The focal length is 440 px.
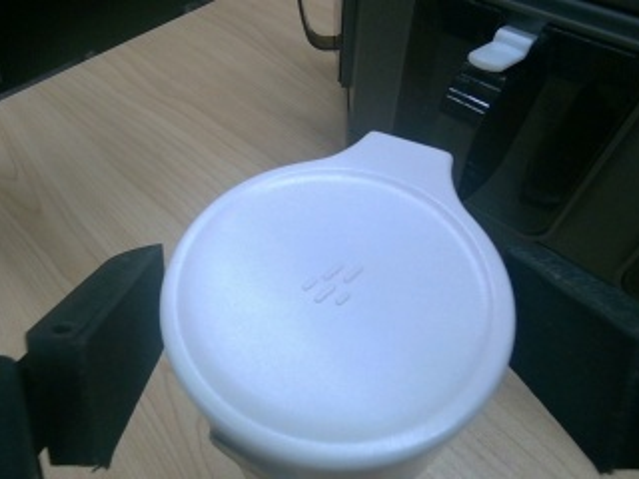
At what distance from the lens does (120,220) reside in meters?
0.28

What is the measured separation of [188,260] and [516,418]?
0.19 m

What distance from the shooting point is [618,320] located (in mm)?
72

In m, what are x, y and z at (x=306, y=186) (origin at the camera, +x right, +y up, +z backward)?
(-0.003, 0.011, -0.093)

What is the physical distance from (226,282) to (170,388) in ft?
0.52

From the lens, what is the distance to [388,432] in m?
0.07

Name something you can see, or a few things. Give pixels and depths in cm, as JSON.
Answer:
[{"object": "white flip lid", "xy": [338, 308], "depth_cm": 7.7}]

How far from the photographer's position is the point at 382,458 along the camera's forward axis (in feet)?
0.21

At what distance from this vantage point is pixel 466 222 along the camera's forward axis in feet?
0.29

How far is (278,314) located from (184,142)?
28.5 centimetres

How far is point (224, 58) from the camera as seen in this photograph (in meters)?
0.41

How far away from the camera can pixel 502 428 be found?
211 millimetres

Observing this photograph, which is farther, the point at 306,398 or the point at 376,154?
the point at 376,154

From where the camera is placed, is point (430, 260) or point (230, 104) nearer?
point (430, 260)

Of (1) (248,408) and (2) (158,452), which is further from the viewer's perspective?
(2) (158,452)

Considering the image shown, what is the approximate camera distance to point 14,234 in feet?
0.90

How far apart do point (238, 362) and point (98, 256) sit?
8.98 inches

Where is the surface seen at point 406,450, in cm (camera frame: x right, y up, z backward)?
(1.3, -3.1, -6.4)
